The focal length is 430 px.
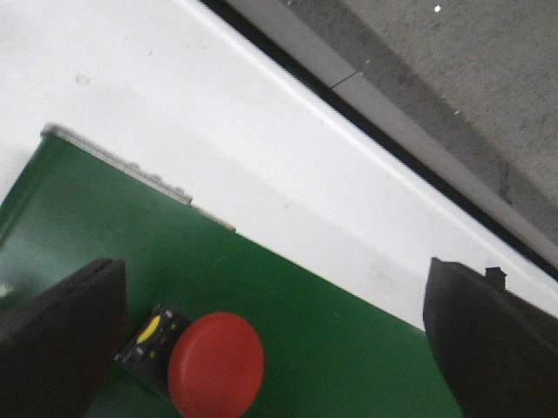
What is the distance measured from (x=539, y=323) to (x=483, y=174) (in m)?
0.391

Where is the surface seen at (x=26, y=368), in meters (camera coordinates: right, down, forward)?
(-0.037, 0.027, 0.064)

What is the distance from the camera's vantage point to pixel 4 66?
25.9 cm

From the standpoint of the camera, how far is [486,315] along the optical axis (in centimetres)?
8.0

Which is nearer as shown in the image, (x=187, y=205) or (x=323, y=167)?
(x=187, y=205)

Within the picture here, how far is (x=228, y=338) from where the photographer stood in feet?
0.539

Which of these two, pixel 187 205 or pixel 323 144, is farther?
pixel 323 144

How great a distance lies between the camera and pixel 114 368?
0.204 metres

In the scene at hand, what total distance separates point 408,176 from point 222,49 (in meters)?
0.237

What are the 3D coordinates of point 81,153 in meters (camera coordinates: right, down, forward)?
(-0.097, -0.018, 0.211)

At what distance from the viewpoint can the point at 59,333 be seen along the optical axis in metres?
0.072

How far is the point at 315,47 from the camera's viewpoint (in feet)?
1.202

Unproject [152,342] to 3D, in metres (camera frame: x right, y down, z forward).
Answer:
(-0.054, 0.064, 0.181)

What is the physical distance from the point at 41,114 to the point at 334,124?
250mm

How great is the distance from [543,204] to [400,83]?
0.210m

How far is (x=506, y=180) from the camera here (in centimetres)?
42.4

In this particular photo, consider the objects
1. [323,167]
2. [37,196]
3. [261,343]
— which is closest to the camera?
[37,196]

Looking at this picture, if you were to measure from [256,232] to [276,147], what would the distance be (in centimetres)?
7.9

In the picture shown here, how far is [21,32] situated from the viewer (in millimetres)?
269

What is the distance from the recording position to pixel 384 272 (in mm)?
405

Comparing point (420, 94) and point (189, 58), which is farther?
point (420, 94)

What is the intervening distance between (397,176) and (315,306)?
0.223 m

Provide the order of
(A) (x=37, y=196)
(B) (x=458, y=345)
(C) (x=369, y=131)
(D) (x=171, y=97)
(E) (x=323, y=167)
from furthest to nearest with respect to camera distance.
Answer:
(C) (x=369, y=131)
(E) (x=323, y=167)
(D) (x=171, y=97)
(A) (x=37, y=196)
(B) (x=458, y=345)
